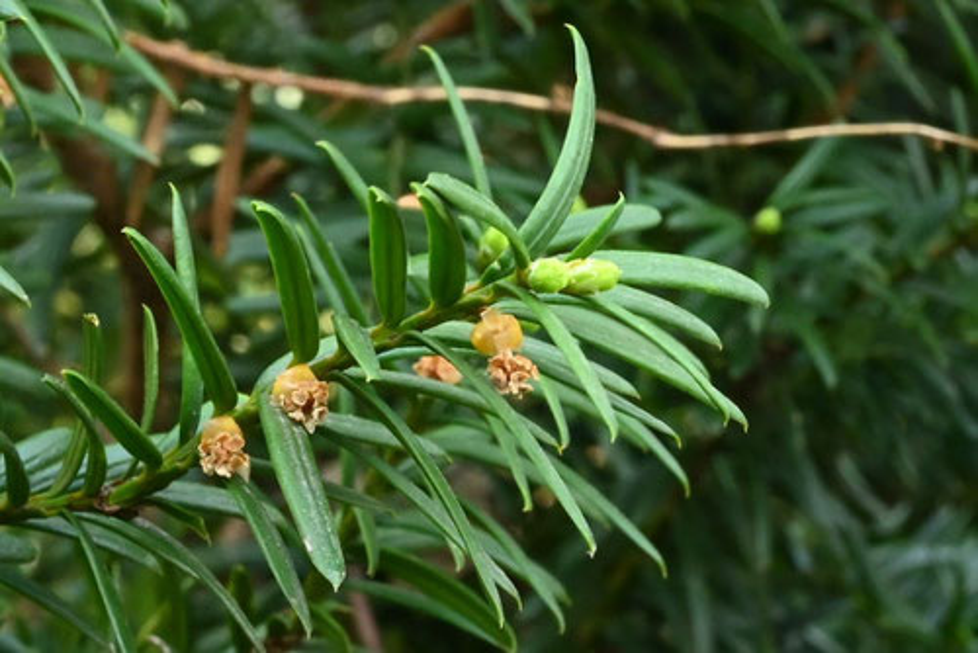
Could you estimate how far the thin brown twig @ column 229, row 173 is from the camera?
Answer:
34.7 cm.
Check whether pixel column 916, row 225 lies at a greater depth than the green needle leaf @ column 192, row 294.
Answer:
Yes
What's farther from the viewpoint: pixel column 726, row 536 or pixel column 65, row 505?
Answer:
I'd go with pixel column 726, row 536.
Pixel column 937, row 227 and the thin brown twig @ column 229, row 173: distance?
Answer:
They're about 10.9 cm apart.
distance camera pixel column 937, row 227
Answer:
Somewhere near 35.5 cm.
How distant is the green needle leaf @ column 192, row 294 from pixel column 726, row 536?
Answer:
Around 20.2 cm, point to point.
